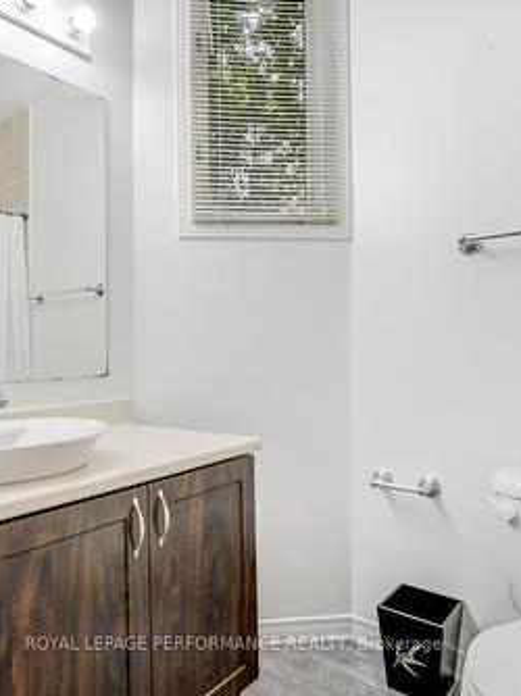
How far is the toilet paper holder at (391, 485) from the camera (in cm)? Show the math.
Edges: (370, 477), (441, 489)
True size ≈ 23.7 cm
Apparent size = sqrt((441 - 370)^2 + (489 - 477)^2) = 72 px
Focal length ≈ 550 px
Distance from the camera = focal length * true size / apparent size = 550 * 23.7 / 72 = 181.0 cm
